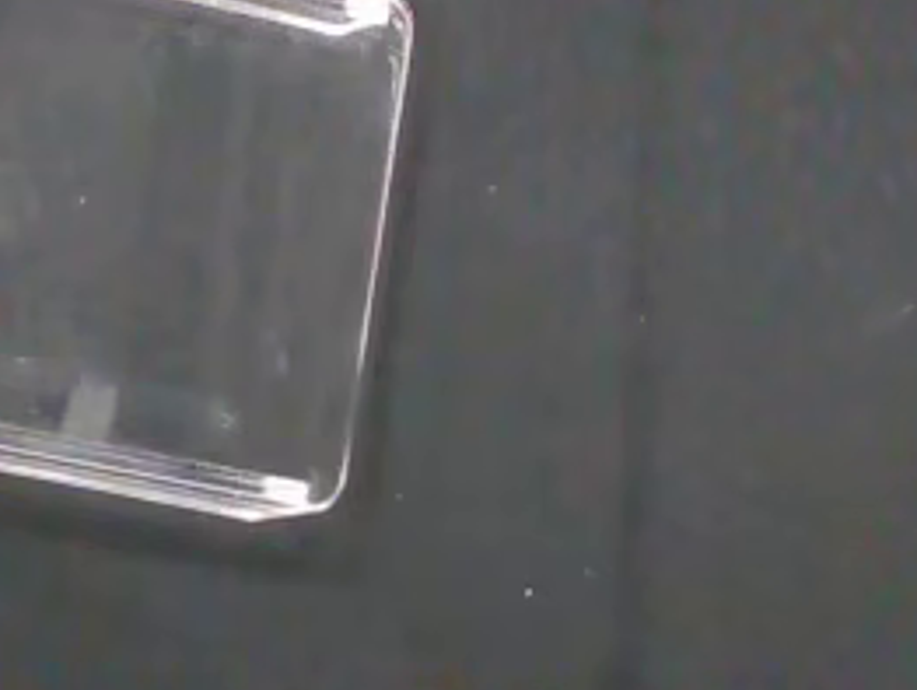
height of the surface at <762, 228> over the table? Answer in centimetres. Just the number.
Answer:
0.0
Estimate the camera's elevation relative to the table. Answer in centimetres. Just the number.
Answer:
31.7
